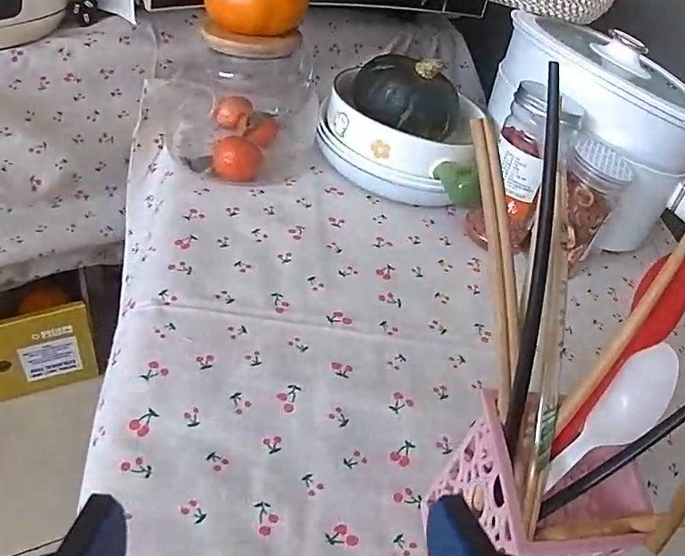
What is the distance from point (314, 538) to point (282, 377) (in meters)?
0.10

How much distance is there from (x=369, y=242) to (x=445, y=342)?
4.23 inches

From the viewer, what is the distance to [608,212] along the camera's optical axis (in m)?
0.42

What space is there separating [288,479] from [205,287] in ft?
0.48

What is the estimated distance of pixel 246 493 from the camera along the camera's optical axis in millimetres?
265

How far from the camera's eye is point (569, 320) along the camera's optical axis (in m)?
0.43

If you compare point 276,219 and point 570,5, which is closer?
point 276,219

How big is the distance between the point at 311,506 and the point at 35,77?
1.533 ft

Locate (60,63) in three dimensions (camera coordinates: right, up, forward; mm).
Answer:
(-266, 222, 462)

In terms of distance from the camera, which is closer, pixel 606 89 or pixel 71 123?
pixel 606 89

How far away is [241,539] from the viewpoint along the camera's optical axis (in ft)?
0.80

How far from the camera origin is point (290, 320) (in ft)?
1.18

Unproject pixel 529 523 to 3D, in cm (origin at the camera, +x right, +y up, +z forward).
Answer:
(8.5, -10.3, 21.3)

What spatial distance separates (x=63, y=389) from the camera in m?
0.61

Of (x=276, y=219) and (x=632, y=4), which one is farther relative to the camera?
(x=632, y=4)

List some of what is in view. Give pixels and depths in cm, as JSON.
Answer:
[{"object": "pink perforated utensil holder", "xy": [513, 518], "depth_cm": 18.0}, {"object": "black chopstick", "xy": [544, 220], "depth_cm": 18.0}, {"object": "white pot", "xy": [612, 99], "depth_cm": 40.7}, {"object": "squash", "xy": [402, 117], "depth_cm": 45.6}, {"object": "cherry-print tablecloth", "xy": [299, 429], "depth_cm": 30.1}, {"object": "white spoon", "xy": [625, 411], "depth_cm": 21.5}]

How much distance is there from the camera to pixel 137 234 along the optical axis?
18.00 inches

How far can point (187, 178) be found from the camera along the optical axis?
0.45m
